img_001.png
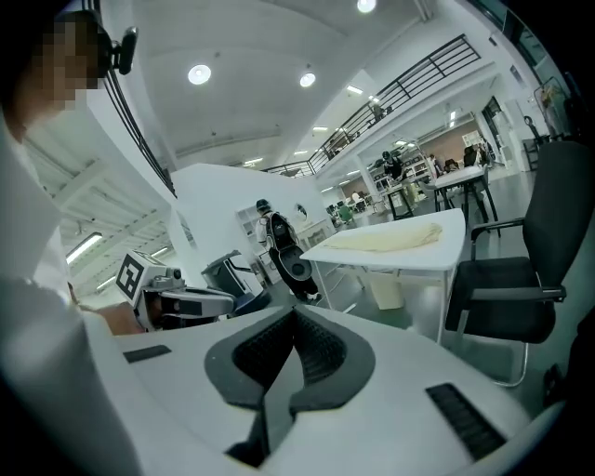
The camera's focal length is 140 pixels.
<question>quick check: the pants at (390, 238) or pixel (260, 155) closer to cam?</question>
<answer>pants at (390, 238)</answer>
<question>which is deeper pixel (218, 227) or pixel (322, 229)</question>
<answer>pixel (322, 229)</answer>
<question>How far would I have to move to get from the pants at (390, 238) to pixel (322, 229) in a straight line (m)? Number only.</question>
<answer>3.58</answer>
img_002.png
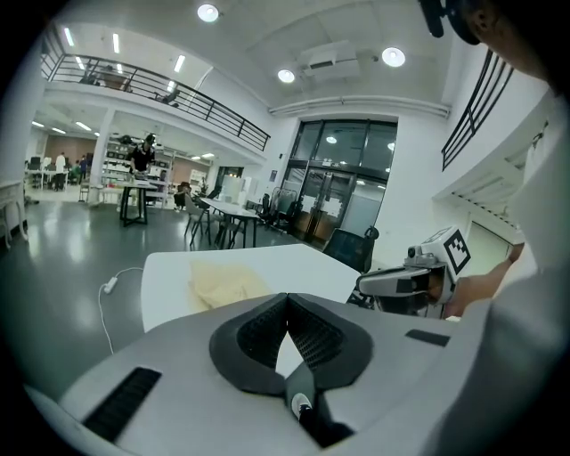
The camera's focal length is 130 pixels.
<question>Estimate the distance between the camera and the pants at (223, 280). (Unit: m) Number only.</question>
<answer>0.44</answer>
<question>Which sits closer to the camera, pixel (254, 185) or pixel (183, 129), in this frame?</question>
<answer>pixel (183, 129)</answer>
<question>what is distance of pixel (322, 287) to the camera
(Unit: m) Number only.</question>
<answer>0.62</answer>
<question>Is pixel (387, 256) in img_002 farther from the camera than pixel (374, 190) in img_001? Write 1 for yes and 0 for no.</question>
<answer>0</answer>
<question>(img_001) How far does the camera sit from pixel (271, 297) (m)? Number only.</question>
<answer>2.51</answer>
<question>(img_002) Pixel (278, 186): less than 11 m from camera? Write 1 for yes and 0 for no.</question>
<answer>1</answer>
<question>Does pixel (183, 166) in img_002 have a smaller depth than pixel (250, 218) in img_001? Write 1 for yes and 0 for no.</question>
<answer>0</answer>
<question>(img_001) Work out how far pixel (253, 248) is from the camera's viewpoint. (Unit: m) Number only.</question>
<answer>3.31</answer>
